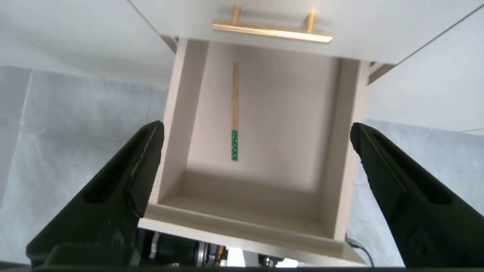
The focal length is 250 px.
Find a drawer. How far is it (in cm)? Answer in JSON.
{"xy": [380, 29], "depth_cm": 24.8}
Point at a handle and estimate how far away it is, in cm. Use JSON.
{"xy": [306, 34], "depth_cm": 27.2}
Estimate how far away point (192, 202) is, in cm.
51.9
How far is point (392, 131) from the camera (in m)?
0.873
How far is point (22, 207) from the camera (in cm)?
105.8
